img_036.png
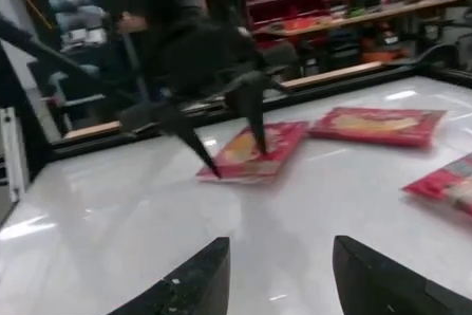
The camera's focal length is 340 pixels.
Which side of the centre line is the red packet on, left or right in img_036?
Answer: right
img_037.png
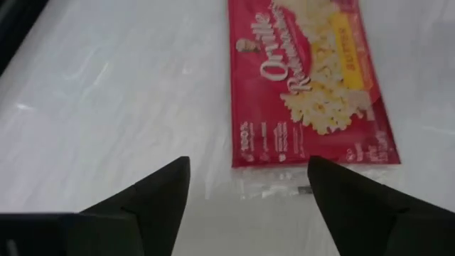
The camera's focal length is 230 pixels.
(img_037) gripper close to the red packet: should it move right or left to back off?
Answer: left
